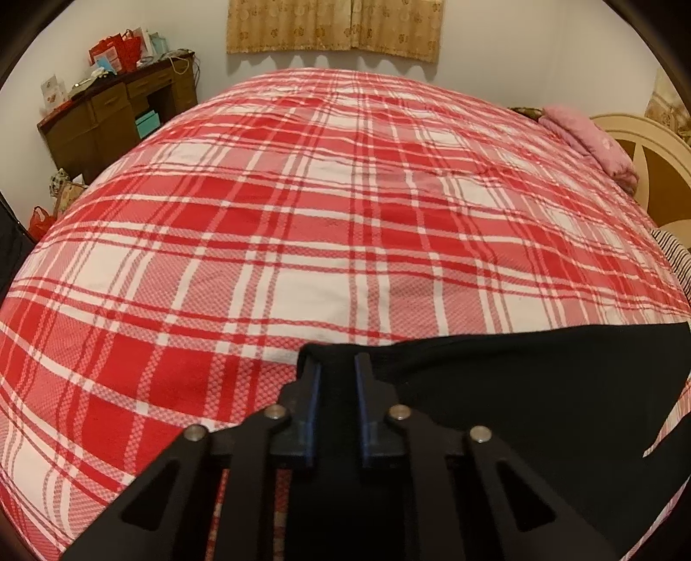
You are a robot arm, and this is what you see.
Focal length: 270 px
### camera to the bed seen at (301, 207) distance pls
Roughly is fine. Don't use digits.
One hundred ninety-eight millimetres.

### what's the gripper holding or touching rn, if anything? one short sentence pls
The gripper is on a piece of black fabric, with a fold of it between its fingers.

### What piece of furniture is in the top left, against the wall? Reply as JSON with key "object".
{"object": "desk"}

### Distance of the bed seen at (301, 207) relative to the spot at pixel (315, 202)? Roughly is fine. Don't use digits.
Fourteen millimetres.

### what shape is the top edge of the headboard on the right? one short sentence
Its top edge is curved, like an arch.

